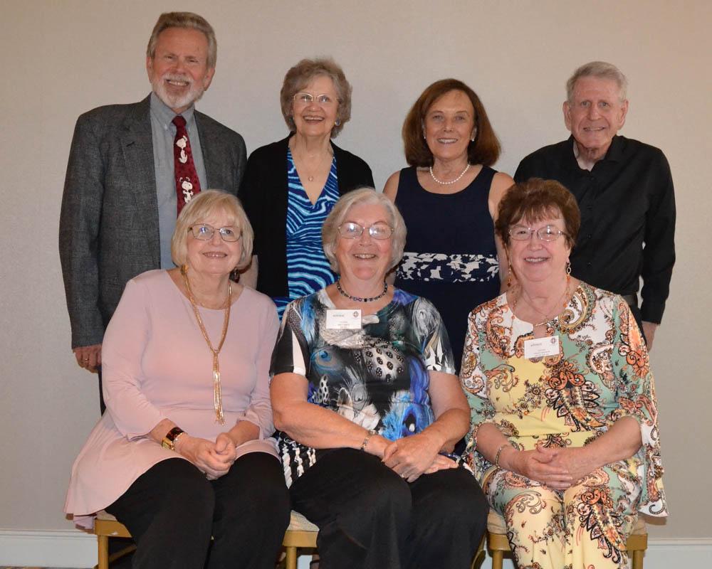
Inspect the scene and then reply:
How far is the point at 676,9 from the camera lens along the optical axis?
3645 millimetres

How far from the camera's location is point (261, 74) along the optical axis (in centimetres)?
367

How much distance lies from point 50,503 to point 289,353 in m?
1.97

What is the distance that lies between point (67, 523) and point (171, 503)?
186 cm

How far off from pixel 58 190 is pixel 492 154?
2111 millimetres

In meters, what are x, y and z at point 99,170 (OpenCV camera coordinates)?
(-1.03, -0.46, 3.02)

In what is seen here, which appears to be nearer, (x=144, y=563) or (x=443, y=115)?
(x=144, y=563)

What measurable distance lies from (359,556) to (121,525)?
84 centimetres

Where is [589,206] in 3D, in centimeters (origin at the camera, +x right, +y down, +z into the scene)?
(99, -33, 319)

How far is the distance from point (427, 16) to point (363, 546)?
2.55 meters

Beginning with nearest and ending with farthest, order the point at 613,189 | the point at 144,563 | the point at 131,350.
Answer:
the point at 144,563
the point at 131,350
the point at 613,189

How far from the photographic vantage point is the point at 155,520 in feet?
7.23

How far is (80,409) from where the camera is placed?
3.75 m

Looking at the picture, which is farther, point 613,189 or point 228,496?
point 613,189

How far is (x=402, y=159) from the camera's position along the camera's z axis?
3756 millimetres

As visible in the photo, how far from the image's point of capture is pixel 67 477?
3.74m

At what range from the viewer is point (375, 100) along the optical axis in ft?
12.1

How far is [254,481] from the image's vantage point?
2.33m

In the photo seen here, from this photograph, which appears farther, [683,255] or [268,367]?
[683,255]

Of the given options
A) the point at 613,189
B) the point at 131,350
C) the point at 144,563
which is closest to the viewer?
the point at 144,563

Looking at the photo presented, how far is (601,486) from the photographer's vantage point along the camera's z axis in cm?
231

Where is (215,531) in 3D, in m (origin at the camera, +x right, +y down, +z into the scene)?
(-0.43, 0.75, 2.29)

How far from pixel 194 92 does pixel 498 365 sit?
5.60ft
